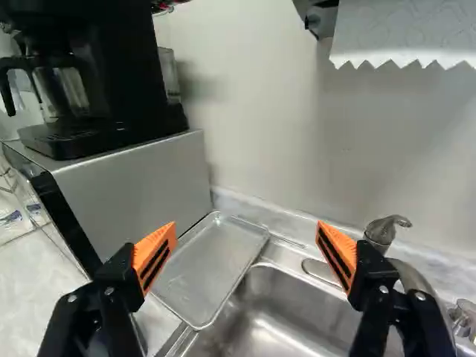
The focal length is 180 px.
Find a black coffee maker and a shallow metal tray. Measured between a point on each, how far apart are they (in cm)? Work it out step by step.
Black coffee maker: pixel (88, 59), depth ≈ 31.9 cm
Shallow metal tray: pixel (213, 254), depth ≈ 52.3 cm
Difference across the image ≈ 48.0 cm
Depth difference = 52.3 - 31.9 = 20.4 cm
Distance = sqrt(difference across the image^2 + depth difference^2) = sqrt(48.0^2 + 20.4^2) = 52.2 cm
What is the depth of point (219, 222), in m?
0.642
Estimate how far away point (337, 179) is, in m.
0.462
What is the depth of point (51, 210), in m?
0.281
